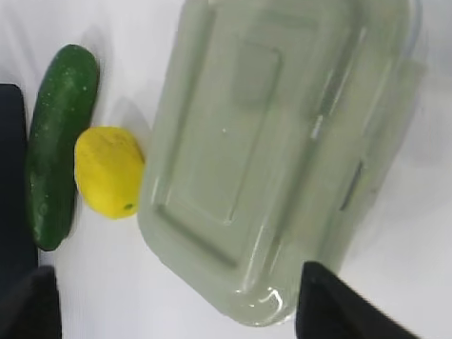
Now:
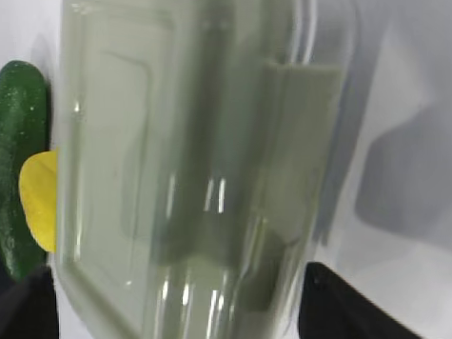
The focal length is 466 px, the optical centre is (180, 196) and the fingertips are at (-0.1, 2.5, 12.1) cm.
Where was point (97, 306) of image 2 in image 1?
[190, 241]
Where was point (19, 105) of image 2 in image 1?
[74, 84]
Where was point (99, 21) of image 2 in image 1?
[232, 15]
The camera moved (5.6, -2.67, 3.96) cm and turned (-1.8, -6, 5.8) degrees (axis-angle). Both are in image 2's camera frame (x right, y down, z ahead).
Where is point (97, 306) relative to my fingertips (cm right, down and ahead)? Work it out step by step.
Same point in image 1: (190, 241)
Lens distortion: small
Corrected for the turn = (190, 241) rotated by (1.8, 6, -5.8) degrees = (243, 223)
Parallax in x = 243 - 97 = 146 px
Pixels from centre = 243 - 180 = 63 px
Depth = (focal length · move right - pixels from centre · move ahead) / parallax = (466 · 5.6 - 63 · 3.96) / 146 = (2609.6 - 249.48) / 146 = 2360.12 / 146 = 16.2 cm
Right of the camera = (x - centre x) · depth / focal length = (97 - 180) · 16.2 / 466 = -2.9 cm
Down from the camera = (y - centre y) · depth / focal length = (306 - 196) · 16.2 / 466 = 3.8 cm
From the fingertips = (right, down, depth) - fingertips = (-2.9, 3.8, 16.2) - (-0.1, 2.5, 12.1) = (-2.8, 1.3, 4.1) cm
Would closing now pinch that exact spot? no
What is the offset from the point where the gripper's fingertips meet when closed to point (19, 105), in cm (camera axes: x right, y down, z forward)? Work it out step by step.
Same point in image 1: (74, 84)
Lens distortion: small
Corrected for the turn = (74, 84) rotated by (1.8, 6, -5.8) degrees = (112, 79)
Parallax in x = 112 - 19 = 93 px
Pixels from centre = 112 - 180 = -68 px
Depth = (focal length · move right - pixels from centre · move ahead) / parallax = (466 · 5.6 - (-68) · 3.96) / 93 = (2609.6 - (-269.28)) / 93 = 2878.88 / 93 = 31.0 cm
Right of the camera = (x - centre x) · depth / focal length = (19 - 180) · 31.0 / 466 = -10.7 cm
Down from the camera = (y - centre y) · depth / focal length = (105 - 196) · 31.0 / 466 = -6.1 cm
From the fingertips = (right, down, depth) - fingertips = (-10.7, -6.1, 31.0) - (-0.1, 2.5, 12.1) = (-10.6, -8.6, 18.9) cm
Would closing now pinch that exact spot? no
